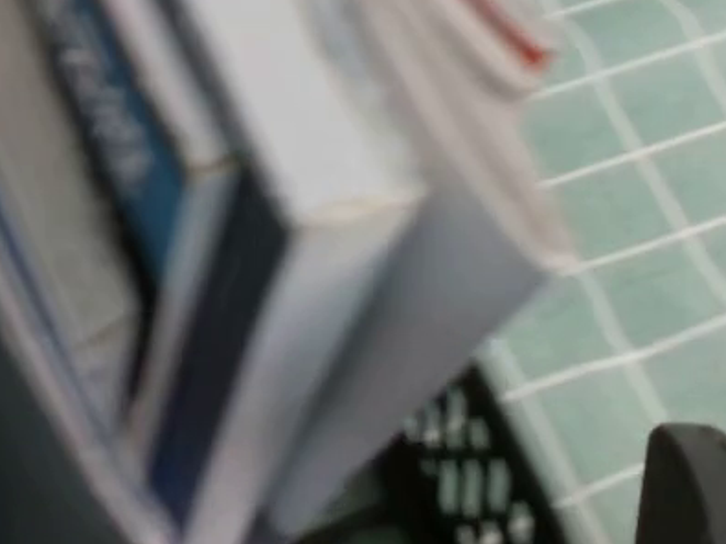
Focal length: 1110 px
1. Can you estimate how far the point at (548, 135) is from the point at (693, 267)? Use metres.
About 0.09 m.
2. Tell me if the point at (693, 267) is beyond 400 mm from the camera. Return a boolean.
True
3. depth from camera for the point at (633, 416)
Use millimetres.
About 470 mm.
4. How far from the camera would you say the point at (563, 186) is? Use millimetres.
About 521 mm.
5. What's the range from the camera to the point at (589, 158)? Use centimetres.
About 53 cm.
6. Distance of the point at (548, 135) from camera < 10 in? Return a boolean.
False
